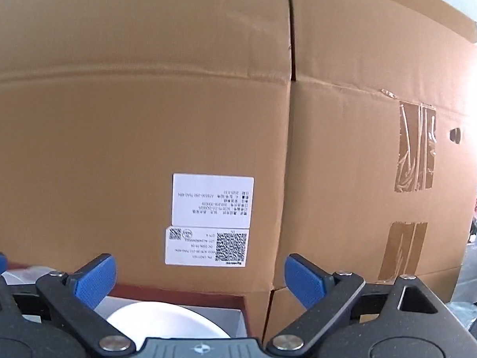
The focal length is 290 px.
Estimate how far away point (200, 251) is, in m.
0.264
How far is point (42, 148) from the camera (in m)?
0.248
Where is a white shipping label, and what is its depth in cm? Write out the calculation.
Pixel: (188, 246)
Endpoints: (165, 245), (246, 248)
Size in pixels = √((246 − 165)² + (248 − 245)²) = 81 px
Real size ≈ 7.5 cm
Distance = focal length × real size / size in pixels = 290 × 7.5 / 81 = 26.9 cm
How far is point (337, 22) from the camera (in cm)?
23.4
